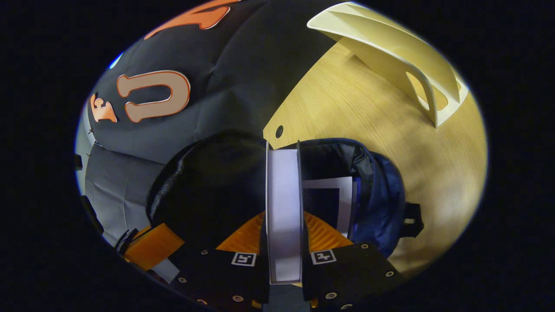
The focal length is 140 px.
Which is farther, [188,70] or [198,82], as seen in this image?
[198,82]

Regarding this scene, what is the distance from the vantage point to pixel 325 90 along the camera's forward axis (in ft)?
1.098

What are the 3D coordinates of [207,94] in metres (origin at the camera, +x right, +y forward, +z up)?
(-0.260, 0.406, 0.269)

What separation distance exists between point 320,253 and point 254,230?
0.212ft

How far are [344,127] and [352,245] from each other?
0.869 ft

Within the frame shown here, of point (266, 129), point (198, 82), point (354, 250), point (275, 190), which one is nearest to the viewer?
point (354, 250)

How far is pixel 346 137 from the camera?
0.859ft

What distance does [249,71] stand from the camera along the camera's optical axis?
1.236ft

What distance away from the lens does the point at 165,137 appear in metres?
0.475

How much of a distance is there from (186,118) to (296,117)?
17.36 inches

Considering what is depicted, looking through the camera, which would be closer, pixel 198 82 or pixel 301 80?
pixel 198 82

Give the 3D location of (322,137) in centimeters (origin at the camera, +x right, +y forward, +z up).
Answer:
(10.7, 32.6, 6.2)

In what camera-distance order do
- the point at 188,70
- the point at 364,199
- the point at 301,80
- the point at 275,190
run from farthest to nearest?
the point at 301,80
the point at 188,70
the point at 364,199
the point at 275,190

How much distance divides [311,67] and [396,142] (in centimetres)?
44.2

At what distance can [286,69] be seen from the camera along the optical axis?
0.399 m

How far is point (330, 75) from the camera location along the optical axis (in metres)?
0.321

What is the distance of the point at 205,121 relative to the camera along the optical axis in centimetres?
50.9

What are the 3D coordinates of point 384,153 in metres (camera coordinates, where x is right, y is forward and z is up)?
(0.176, 0.183, 0.011)

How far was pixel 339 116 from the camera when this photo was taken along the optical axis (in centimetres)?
28.6

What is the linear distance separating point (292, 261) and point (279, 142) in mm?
461

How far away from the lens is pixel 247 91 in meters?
0.451

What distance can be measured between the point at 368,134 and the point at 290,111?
0.334 metres

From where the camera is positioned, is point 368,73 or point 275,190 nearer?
point 275,190
